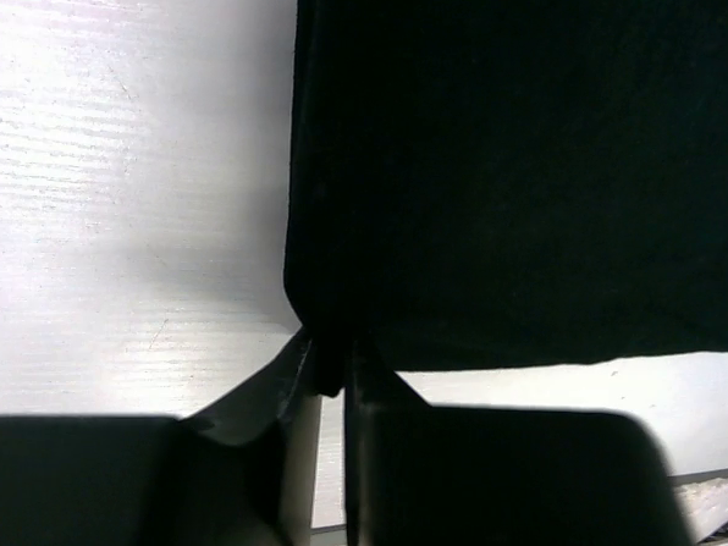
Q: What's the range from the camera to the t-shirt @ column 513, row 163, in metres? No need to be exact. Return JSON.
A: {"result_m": 0.14}
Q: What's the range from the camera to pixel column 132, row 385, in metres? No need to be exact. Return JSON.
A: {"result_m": 0.14}
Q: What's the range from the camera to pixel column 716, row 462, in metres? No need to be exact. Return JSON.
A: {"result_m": 0.31}
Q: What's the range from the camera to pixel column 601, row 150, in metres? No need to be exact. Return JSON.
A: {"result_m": 0.15}
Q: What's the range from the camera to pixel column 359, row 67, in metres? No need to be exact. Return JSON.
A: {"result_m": 0.11}
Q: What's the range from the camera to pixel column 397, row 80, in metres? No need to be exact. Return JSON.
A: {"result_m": 0.12}
